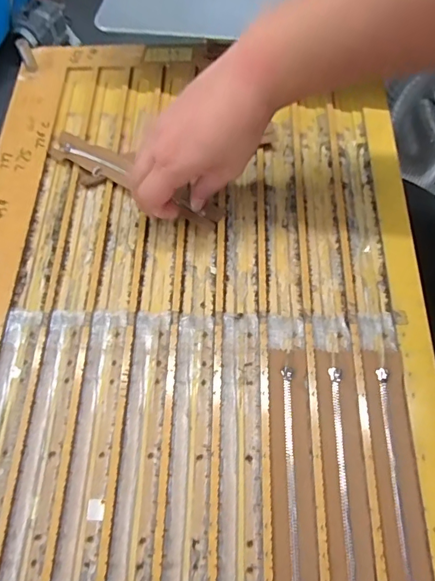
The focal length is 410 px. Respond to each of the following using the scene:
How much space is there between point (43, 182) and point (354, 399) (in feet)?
1.323

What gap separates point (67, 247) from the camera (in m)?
0.436

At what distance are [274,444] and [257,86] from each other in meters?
0.277

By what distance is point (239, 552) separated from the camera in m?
0.270

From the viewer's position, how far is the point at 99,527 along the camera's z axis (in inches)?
11.17

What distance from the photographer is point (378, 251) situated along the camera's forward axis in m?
0.420

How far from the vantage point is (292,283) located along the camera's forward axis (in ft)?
1.321

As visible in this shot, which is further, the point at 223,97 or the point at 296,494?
the point at 223,97

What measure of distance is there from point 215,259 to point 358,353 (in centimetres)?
16.6

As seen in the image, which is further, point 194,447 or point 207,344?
point 207,344

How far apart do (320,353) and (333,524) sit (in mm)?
143

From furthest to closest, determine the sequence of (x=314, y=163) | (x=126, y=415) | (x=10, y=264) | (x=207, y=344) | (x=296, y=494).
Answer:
(x=314, y=163) → (x=10, y=264) → (x=207, y=344) → (x=126, y=415) → (x=296, y=494)

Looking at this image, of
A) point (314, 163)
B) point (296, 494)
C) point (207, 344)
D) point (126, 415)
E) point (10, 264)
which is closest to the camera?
point (296, 494)

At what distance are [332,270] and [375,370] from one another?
10.8cm

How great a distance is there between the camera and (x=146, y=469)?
1.010 feet

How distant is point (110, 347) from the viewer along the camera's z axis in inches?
14.68

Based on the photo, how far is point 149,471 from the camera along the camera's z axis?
0.307 m

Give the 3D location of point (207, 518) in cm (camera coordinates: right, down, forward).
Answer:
(-0.8, 17.9, 28.5)

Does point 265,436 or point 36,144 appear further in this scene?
point 36,144

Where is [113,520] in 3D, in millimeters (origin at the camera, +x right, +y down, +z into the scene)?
(-81, 181, 284)

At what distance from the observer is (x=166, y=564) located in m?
0.268

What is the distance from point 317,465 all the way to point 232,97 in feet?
0.975

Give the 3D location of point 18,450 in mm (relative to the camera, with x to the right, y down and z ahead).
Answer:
(-166, 136, 317)
